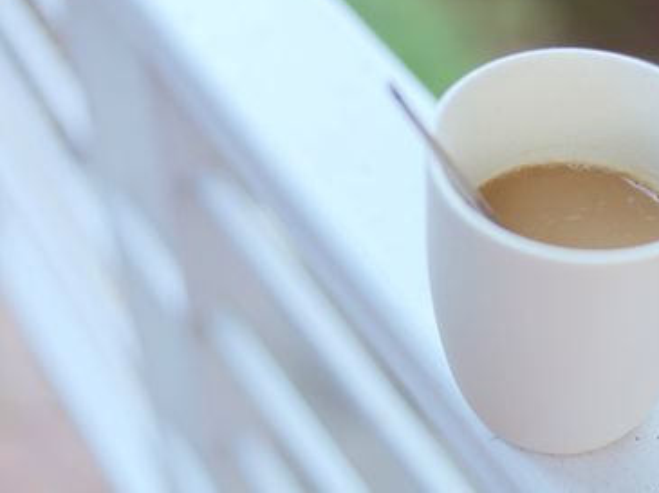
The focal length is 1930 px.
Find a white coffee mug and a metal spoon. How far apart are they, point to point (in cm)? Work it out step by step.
White coffee mug: pixel (598, 302), depth ≈ 52.4 cm
Metal spoon: pixel (445, 159), depth ≈ 54.0 cm
Gap across the image ≈ 5.7 cm
Depth gap = 54.0 − 52.4 = 1.6 cm
Total distance = √(gap across the image² + depth gap²) = √(5.7² + 1.6²) = 5.9 cm
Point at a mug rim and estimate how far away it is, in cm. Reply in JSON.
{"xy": [591, 253], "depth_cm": 51.8}
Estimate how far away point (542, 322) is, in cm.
53.2
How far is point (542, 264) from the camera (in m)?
0.519
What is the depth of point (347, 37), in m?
0.719
